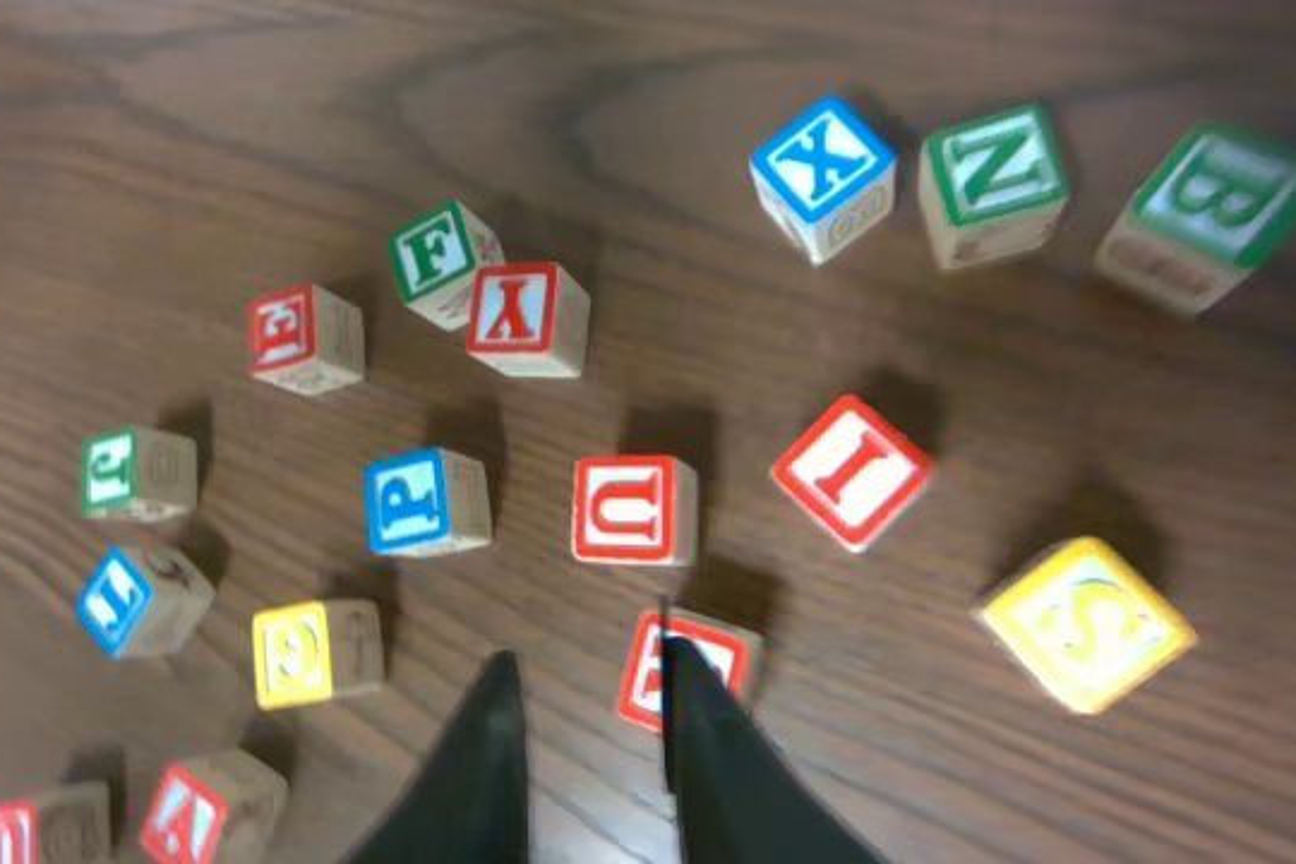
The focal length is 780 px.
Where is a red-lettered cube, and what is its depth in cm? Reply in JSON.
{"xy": [850, 471], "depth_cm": 20.3}
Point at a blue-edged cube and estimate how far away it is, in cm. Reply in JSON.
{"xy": [824, 166], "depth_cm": 22.2}
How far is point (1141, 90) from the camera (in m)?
0.222
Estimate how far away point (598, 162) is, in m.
0.284
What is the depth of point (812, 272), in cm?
24.7
